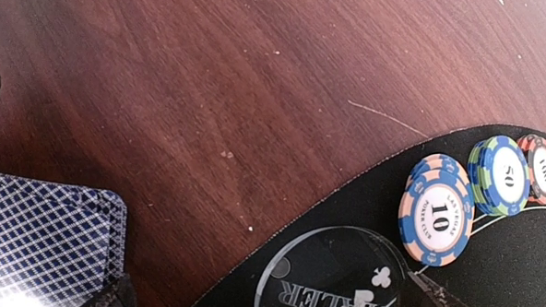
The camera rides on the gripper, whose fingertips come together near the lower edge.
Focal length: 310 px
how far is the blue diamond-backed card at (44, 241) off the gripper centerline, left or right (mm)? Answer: left by 73
